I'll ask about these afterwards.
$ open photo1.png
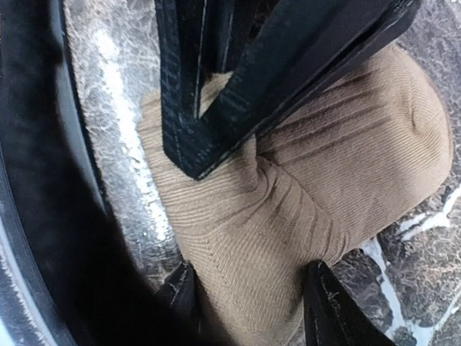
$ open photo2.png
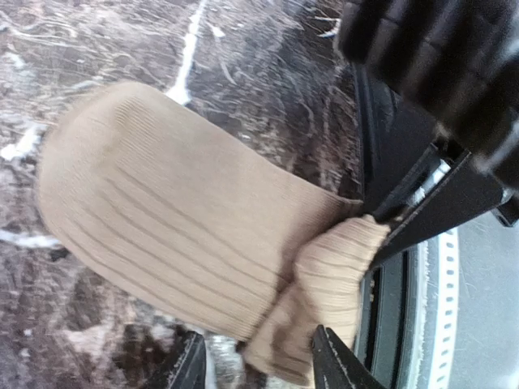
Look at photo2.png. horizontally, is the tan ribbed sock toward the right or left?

left

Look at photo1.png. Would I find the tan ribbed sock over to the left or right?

right

